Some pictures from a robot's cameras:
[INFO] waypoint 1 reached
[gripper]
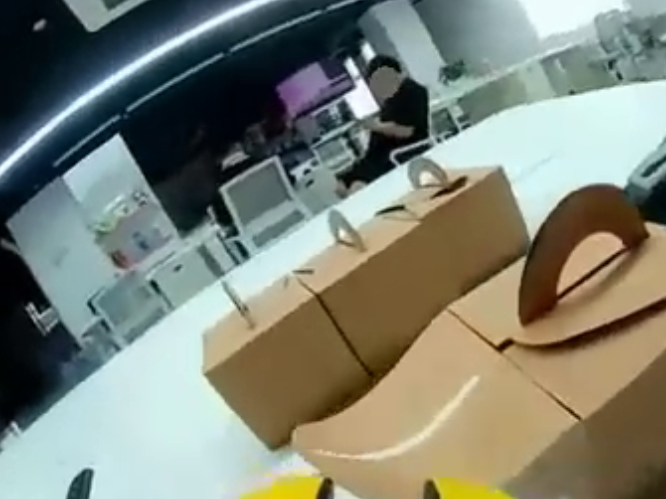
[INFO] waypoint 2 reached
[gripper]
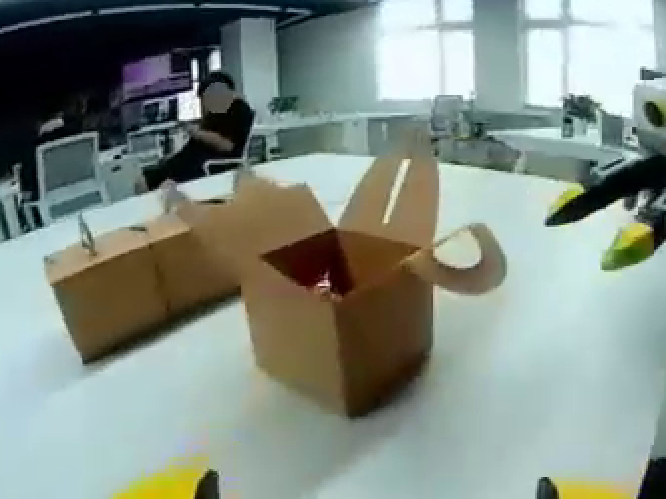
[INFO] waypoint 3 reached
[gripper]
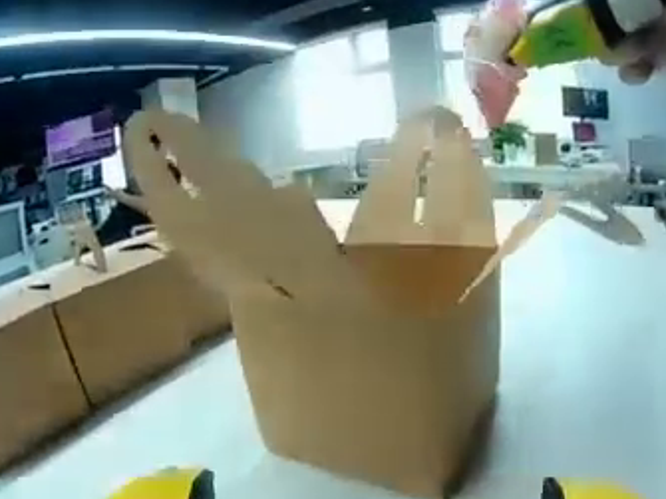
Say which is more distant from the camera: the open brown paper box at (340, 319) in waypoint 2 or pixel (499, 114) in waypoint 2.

pixel (499, 114) in waypoint 2

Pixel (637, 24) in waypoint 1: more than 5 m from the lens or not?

Nope.

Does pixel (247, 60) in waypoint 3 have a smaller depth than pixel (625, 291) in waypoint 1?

Nope.

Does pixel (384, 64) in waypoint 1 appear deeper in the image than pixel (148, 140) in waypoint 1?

Nope.

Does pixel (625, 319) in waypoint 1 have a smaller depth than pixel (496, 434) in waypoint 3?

Yep.

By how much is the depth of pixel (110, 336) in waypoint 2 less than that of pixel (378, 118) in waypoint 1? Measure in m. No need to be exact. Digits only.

2.2

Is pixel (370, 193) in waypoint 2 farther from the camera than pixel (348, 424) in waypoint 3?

Yep.

